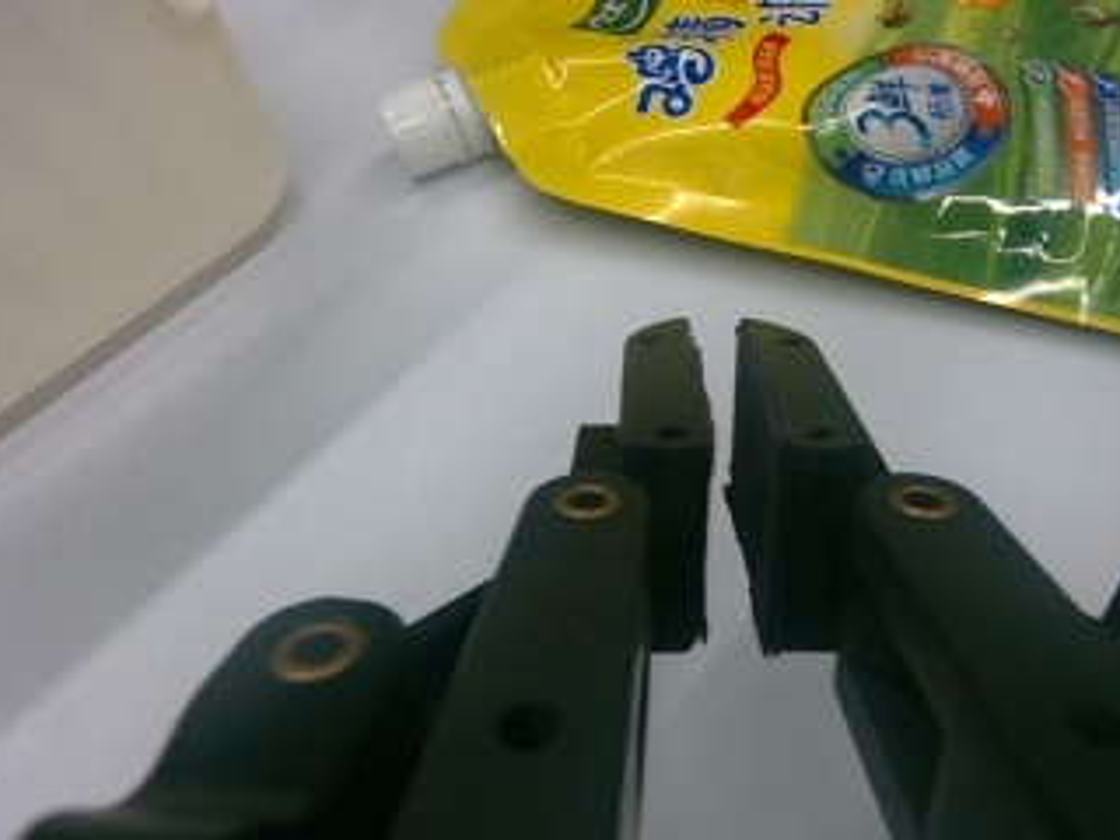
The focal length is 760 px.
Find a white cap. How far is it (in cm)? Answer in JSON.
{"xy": [435, 120], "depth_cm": 17.6}
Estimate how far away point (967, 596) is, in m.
0.063
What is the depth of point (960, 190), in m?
0.155
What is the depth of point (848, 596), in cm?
8.4
